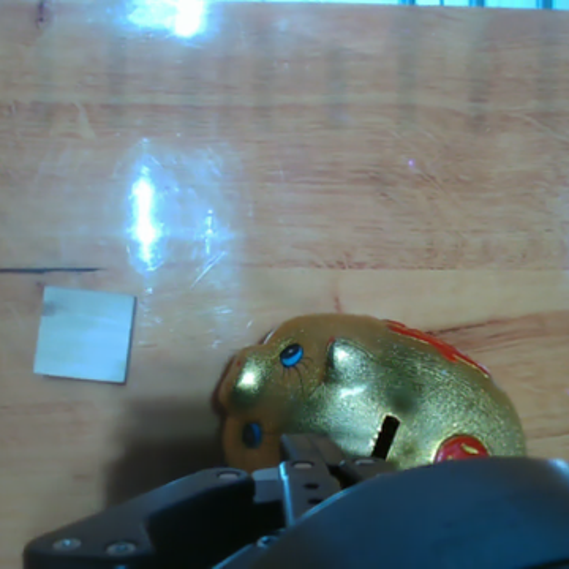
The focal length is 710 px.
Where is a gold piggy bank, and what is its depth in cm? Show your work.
Position in the image: (350, 378)
Edge pixels: (217, 394), (496, 388)
Size in the image = sqrt((496 - 217)^2 + (394 - 388)^2) = 279 px
Physical size ≈ 14.0 cm
Depth = focal length * physical size / size in the image = 710 * 14.0 / 279 = 35.6 cm
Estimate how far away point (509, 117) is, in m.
0.457
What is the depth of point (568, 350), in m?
0.456
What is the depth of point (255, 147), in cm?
44.9
